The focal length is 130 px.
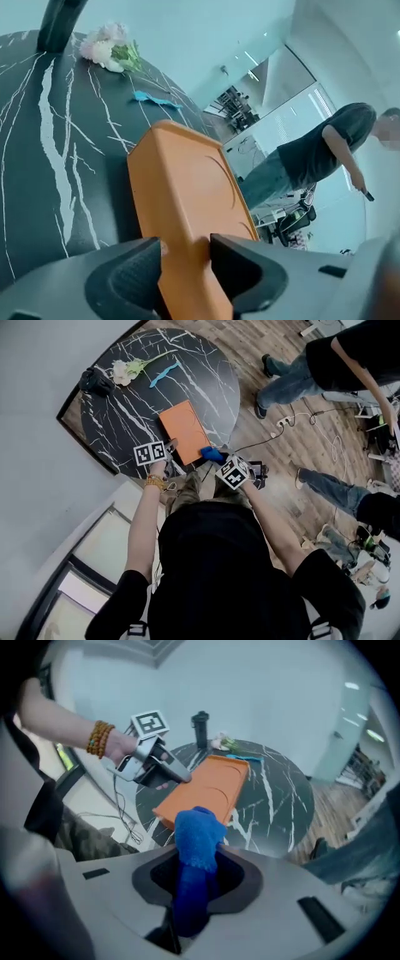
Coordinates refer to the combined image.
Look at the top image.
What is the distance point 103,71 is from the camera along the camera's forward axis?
213mm

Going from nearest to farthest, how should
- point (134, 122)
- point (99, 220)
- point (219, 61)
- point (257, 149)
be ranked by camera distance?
point (99, 220), point (134, 122), point (219, 61), point (257, 149)

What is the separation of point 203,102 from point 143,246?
255.2 cm

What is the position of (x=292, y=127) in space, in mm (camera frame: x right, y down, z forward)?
(1755, -629, 2212)

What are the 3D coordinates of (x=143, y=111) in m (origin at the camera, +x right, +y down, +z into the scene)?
(-0.116, -0.105, 0.247)

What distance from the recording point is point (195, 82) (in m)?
1.707

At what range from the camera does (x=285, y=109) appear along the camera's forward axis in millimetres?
2194

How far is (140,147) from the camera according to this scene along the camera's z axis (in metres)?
0.124

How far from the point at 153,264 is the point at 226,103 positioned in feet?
16.333

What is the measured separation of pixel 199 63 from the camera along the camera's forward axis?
1394 millimetres

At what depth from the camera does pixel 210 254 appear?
0.093m

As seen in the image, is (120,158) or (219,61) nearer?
(120,158)

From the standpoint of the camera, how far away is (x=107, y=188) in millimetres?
120

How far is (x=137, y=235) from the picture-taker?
0.118 m

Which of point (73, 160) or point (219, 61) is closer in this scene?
point (73, 160)

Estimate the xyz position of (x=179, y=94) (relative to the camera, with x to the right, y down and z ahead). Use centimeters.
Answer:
(-7.7, -26.1, 48.4)

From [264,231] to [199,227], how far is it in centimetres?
274.3

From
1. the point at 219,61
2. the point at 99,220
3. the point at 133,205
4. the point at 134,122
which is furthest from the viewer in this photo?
the point at 219,61

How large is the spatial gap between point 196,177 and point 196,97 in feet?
7.320

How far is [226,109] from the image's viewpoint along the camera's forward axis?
15.007 feet

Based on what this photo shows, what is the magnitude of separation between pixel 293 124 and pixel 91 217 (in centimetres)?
290.6

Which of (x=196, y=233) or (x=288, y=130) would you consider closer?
(x=196, y=233)

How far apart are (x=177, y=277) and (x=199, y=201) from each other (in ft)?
0.237
